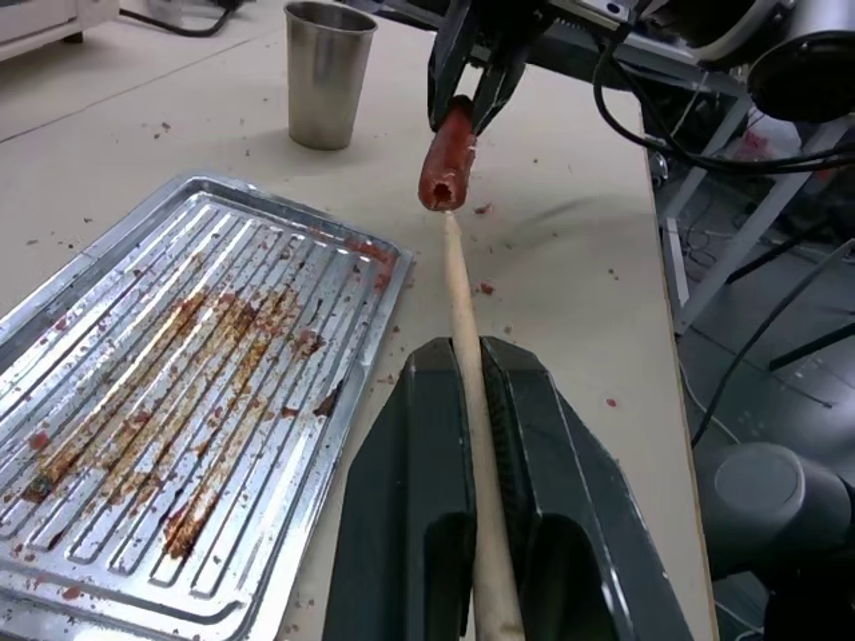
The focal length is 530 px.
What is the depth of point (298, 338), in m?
0.25
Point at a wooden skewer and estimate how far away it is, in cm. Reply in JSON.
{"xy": [461, 301], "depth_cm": 11.9}
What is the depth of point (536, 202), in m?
0.42
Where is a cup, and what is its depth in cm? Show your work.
Pixel: (323, 74)
Opposite edges: (287, 75), (364, 75)
Size in the image = 364 − 287 = 77 px
Physical size ≈ 5.5 cm
Depth = focal length × physical size ÷ size in the image = 530 × 5.5 ÷ 77 = 37.9 cm
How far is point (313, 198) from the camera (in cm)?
35.3
